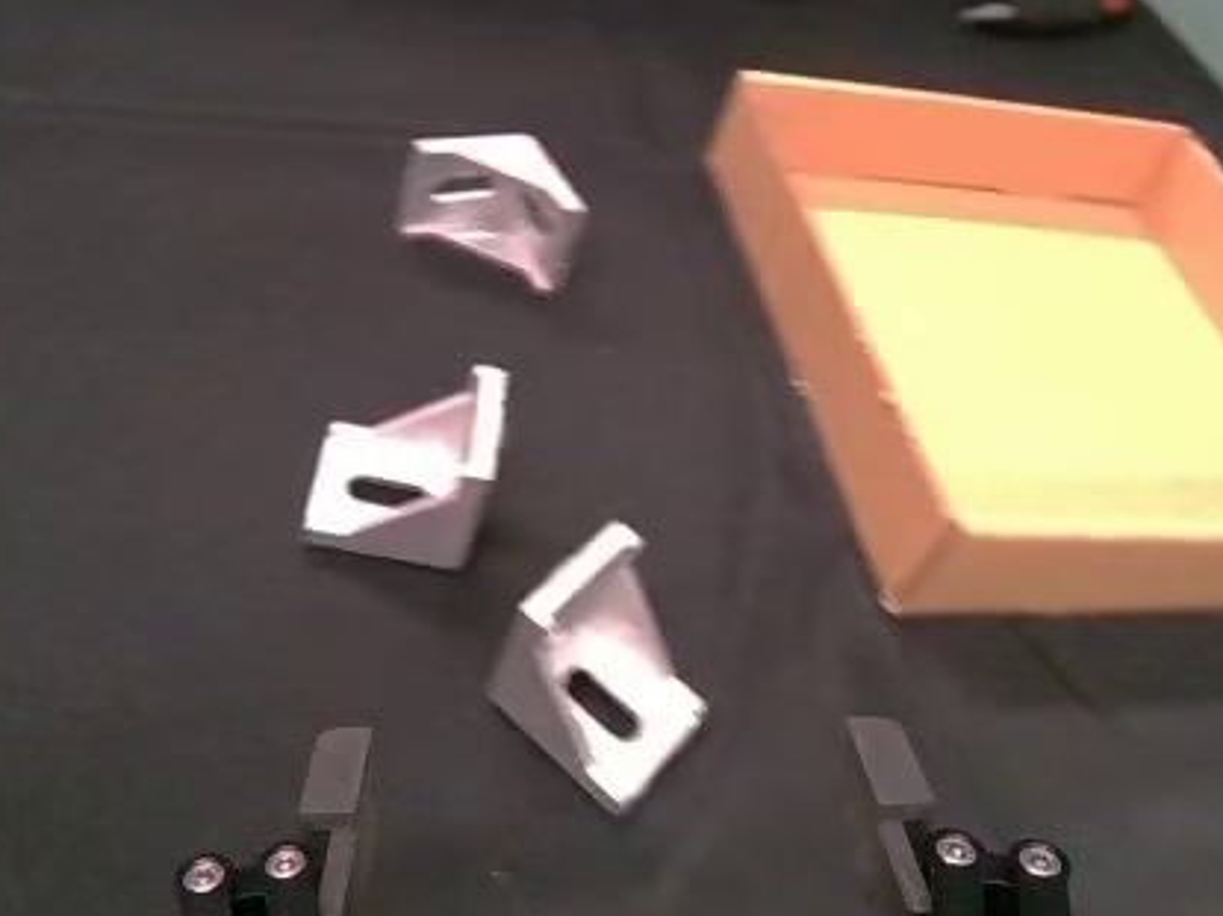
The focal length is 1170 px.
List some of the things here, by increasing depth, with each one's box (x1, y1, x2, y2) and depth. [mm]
- silver metal bracket: [489, 524, 707, 813]; 274 mm
- silver metal bracket: [304, 365, 510, 568]; 301 mm
- silver metal bracket: [398, 135, 589, 295]; 366 mm

